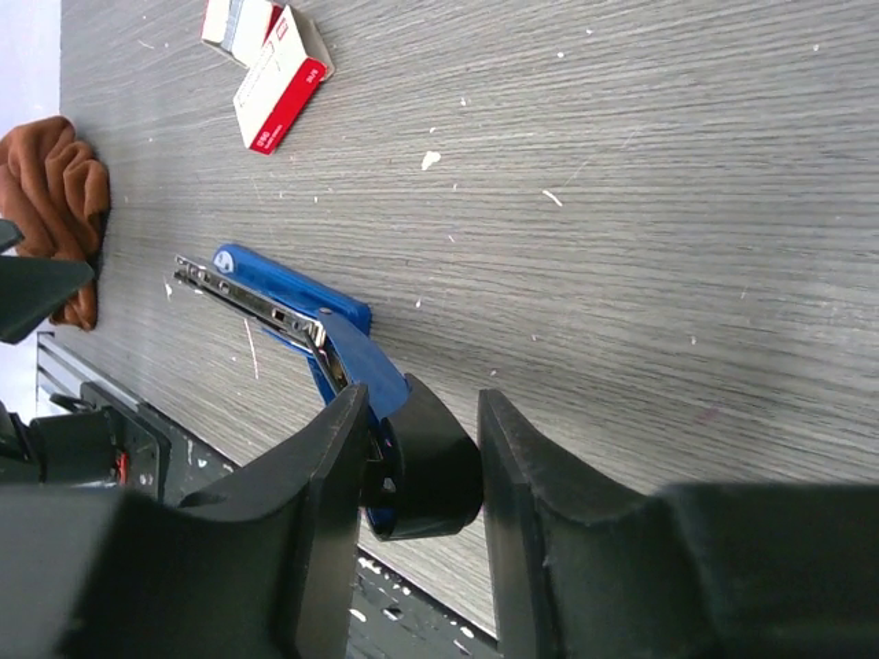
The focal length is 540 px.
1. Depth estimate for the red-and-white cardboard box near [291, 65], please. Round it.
approximately 11 in
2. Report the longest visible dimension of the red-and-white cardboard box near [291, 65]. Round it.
approximately 3 in
